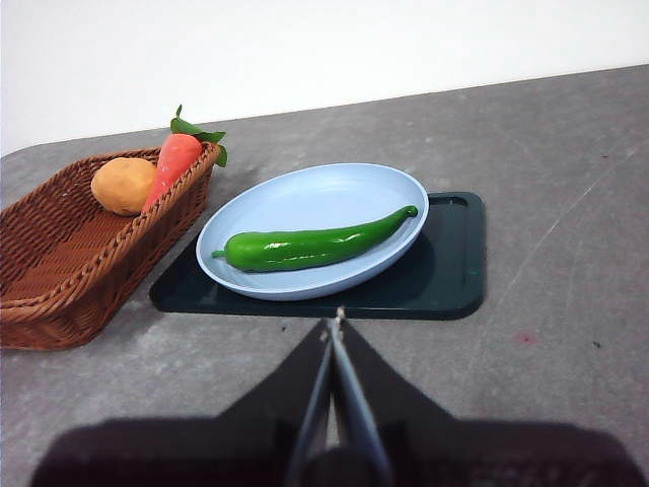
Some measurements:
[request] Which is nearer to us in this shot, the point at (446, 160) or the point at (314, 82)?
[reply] The point at (446, 160) is nearer.
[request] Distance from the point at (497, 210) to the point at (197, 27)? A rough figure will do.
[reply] Around 56 cm, point to point.
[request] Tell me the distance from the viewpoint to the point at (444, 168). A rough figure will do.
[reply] Depth: 47 cm.
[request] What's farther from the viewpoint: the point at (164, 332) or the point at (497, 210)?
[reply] The point at (497, 210) is more distant.
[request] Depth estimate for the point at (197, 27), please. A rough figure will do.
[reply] It's roughly 71 cm from the lens.
